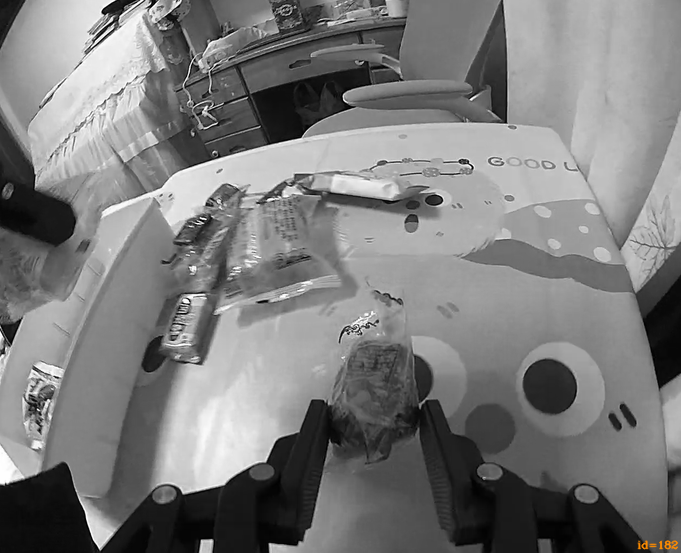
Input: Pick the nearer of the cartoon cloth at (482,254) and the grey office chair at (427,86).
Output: The cartoon cloth
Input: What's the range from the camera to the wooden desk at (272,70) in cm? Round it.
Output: 109cm
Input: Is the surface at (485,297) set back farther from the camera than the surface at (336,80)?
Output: No
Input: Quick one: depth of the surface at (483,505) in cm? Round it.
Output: 6cm
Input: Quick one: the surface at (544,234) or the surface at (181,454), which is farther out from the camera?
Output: The surface at (544,234)
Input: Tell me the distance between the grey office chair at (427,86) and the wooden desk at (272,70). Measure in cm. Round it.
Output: 86cm
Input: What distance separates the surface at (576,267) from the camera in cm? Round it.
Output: 22cm
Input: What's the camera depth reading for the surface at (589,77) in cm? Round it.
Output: 23cm
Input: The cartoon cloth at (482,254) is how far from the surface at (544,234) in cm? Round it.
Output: 7cm
